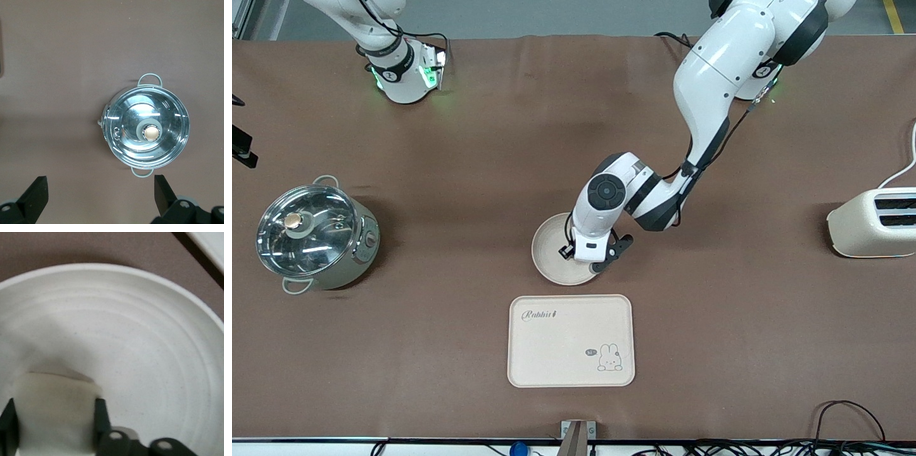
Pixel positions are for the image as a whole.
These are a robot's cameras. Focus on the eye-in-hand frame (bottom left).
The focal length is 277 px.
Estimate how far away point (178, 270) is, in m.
0.157
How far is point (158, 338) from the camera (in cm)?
15.7
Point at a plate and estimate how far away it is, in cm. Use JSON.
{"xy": [165, 346], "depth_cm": 15.8}
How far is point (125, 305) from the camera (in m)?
0.150
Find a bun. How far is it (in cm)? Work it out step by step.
Location: (56, 420)
Edges: (19, 422), (92, 429)
Size in pixels = sqrt((92 - 19)^2 + (429 - 422)^2) = 73 px
Real size: about 3.6 cm
Distance = focal length * real size / size in pixels = 277 * 3.6 / 73 = 13.7 cm
